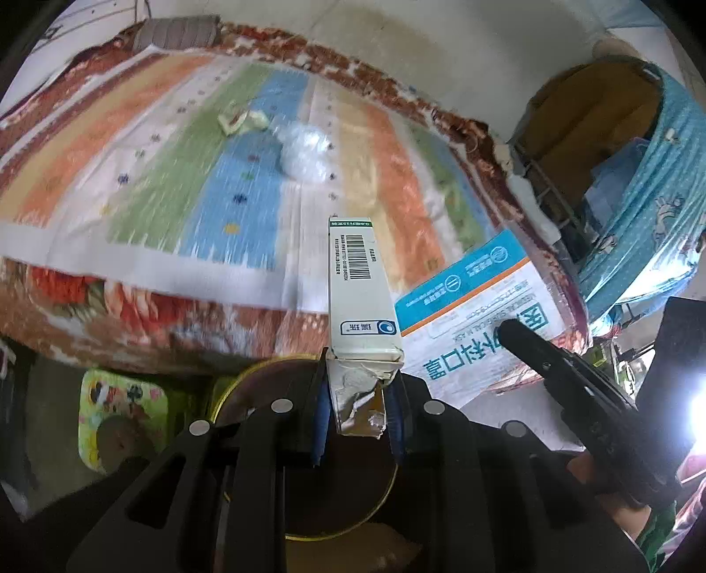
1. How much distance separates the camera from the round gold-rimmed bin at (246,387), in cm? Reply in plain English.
Seen from the camera, the round gold-rimmed bin at (246,387) lies at a depth of 28.6 cm.
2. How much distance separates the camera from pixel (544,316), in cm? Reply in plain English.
Seen from the camera, pixel (544,316) lies at a depth of 13.5 cm.
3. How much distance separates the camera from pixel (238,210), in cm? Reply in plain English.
Seen from the camera, pixel (238,210) lies at a depth of 32.1 cm.
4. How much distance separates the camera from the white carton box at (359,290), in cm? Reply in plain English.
Seen from the camera, the white carton box at (359,290) lies at a depth of 10.4 cm.
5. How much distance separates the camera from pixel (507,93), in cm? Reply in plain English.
Seen from the camera, pixel (507,93) lies at a depth of 95.7 cm.
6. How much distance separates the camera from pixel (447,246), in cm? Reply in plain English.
Seen from the camera, pixel (447,246) lies at a depth of 52.5 cm.
